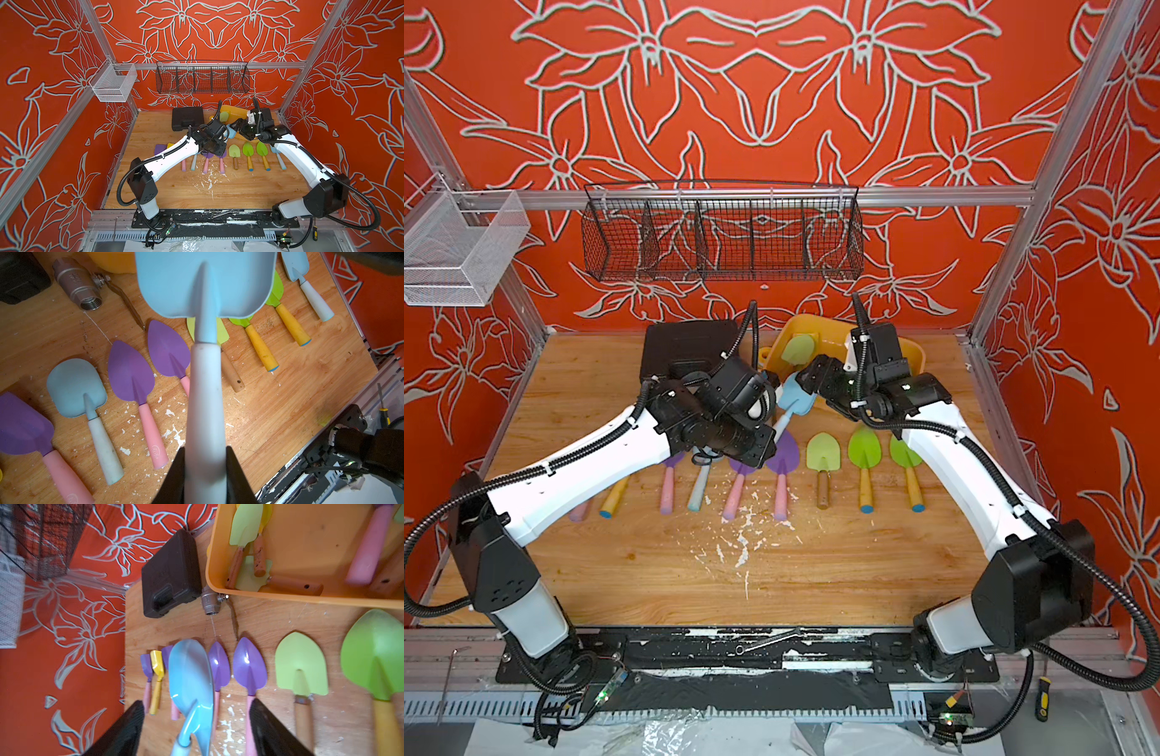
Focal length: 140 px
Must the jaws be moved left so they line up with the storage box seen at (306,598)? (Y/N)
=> N
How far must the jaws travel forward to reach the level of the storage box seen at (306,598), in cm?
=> approx. 13 cm
